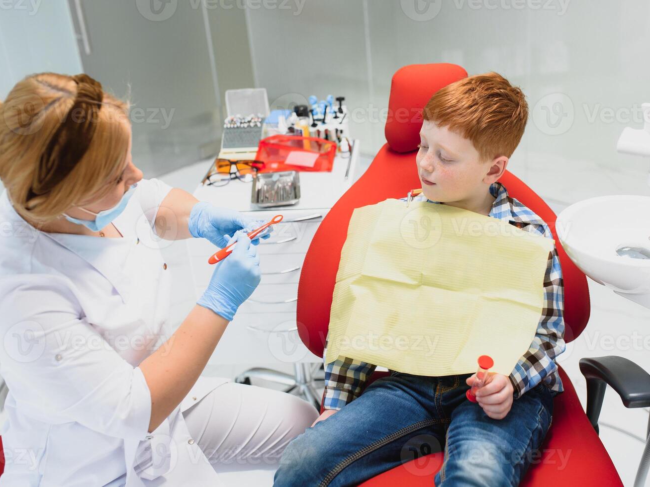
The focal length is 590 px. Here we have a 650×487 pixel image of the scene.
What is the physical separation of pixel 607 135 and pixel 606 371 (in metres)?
1.93

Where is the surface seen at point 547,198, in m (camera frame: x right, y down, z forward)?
(1.20, -0.24, 3.18)

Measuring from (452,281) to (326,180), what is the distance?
2.72 ft

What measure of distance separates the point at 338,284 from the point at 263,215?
0.53m

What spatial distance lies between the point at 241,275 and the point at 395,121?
1.87 feet

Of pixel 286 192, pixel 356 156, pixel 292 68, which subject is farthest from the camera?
pixel 292 68

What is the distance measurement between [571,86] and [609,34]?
11.5 inches

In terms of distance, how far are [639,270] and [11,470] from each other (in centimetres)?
124

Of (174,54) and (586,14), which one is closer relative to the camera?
(586,14)

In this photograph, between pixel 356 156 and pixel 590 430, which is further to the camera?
pixel 356 156

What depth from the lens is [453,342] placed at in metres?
1.25

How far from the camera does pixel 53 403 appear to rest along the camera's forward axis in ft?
3.39

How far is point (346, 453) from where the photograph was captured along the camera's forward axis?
3.89 feet

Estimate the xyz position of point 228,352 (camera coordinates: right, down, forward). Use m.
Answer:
(-0.34, 0.38, 2.06)

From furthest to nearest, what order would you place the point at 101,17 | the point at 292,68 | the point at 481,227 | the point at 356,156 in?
the point at 292,68, the point at 101,17, the point at 356,156, the point at 481,227

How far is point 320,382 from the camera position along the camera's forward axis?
2.20m

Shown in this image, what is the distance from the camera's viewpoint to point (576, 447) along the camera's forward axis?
121 centimetres

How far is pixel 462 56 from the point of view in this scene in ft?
10.2

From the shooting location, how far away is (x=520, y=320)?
123cm

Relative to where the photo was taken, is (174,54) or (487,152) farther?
(174,54)

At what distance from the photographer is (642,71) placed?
2546 millimetres

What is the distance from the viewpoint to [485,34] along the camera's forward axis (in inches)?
117

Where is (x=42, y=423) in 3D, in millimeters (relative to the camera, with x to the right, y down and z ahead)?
(-548, 349, 1139)
